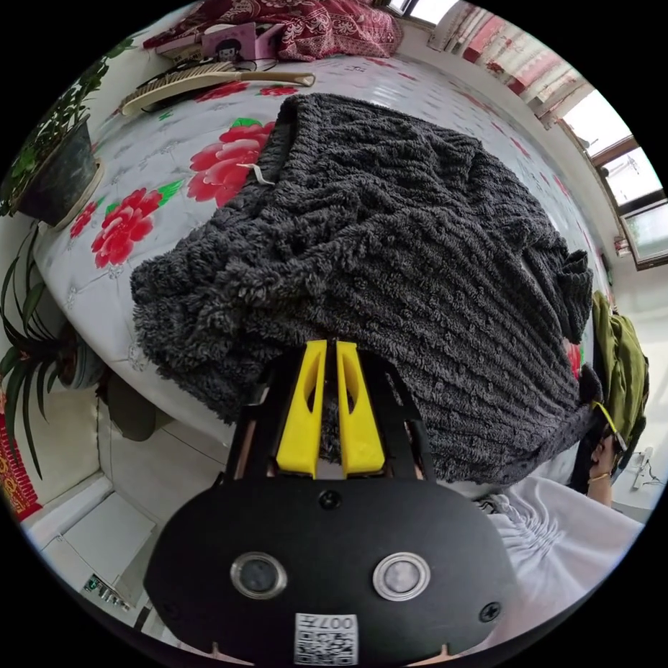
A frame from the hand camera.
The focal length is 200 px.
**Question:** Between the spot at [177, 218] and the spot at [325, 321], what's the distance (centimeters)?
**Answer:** About 22 centimeters.

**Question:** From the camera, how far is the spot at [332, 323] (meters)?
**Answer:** About 0.14 meters.

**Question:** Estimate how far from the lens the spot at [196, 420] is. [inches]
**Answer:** About 6 inches.

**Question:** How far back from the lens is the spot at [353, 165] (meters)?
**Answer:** About 0.17 meters.

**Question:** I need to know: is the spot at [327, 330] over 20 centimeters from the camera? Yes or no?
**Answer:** No.

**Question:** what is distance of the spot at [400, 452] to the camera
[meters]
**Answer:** About 0.06 meters.

